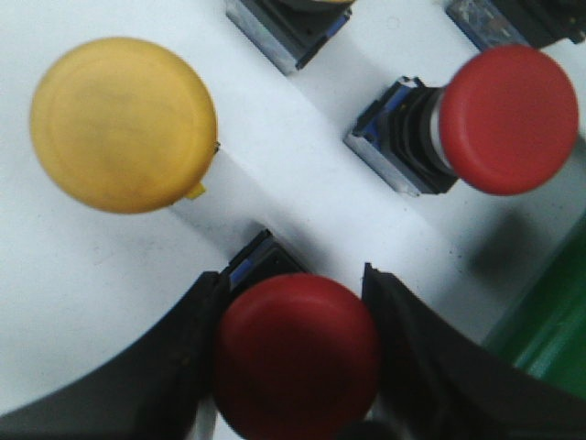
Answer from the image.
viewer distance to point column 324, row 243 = 0.183 m
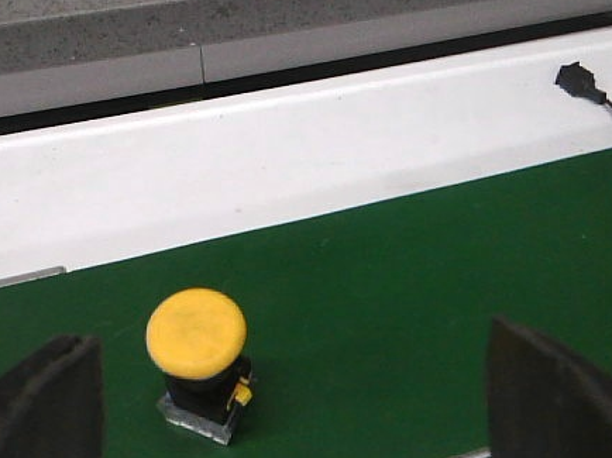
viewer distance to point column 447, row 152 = 0.510 m
